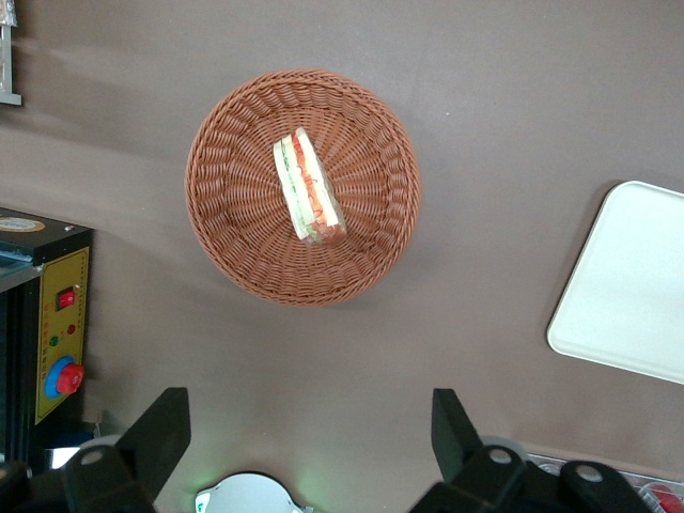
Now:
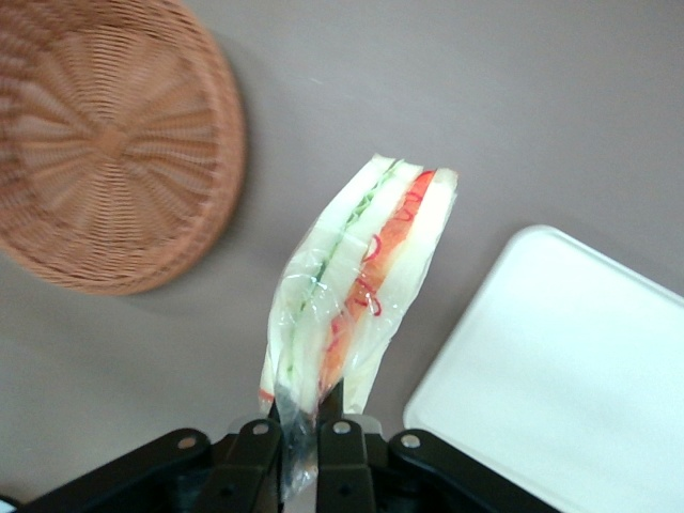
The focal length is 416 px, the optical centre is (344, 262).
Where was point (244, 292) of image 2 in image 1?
[414, 278]
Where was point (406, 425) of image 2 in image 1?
[550, 344]
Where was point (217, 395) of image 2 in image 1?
[403, 359]
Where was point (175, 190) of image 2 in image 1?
[355, 217]
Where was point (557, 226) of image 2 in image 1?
[638, 178]
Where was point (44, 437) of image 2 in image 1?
[274, 421]
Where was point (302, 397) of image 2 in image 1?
moved
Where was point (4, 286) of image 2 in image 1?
[227, 318]
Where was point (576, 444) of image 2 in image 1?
[671, 329]
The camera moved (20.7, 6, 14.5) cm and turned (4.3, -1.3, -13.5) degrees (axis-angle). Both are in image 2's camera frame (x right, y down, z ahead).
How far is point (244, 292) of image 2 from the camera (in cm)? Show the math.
Same point in image 1: (414, 278)
Lens distortion: small
Corrected for the turn = (414, 278) rotated by (-4.3, 1.3, 13.5) degrees = (415, 326)
Parallax in x = 415 - 244 = 171 px
Pixels from centre = 415 - 344 = 71 px
Depth = (focal length × move right - pixels from centre × move ahead) / parallax = (416 × 20.7 - 71 × 14.5) / 171 = (8611.2 - 1029.5) / 171 = 7581.7 / 171 = 44.3 cm
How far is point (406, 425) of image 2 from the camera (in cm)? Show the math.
Same point in image 1: (550, 344)
Lens distortion: small
Corrected for the turn = (550, 344) rotated by (-4.3, 1.3, 13.5) degrees = (537, 427)
Parallax in x = 537 - 406 = 131 px
Pixels from centre = 537 - 344 = 193 px
Depth = (focal length × move right - pixels from centre × move ahead) / parallax = (416 × 20.7 - 193 × 14.5) / 131 = (8611.2 - 2798.5) / 131 = 5812.7 / 131 = 44.4 cm
